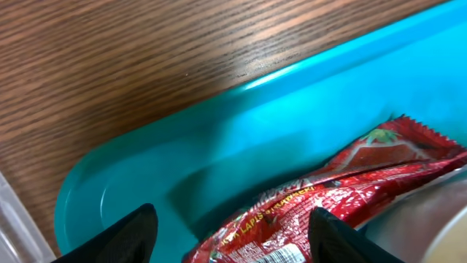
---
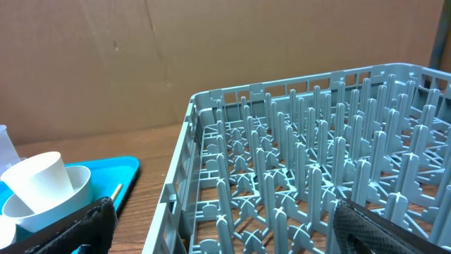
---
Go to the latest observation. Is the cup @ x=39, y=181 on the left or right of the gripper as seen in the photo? I'd say left.
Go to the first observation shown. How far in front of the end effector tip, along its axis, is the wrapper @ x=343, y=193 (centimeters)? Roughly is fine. Looks like 3 cm.
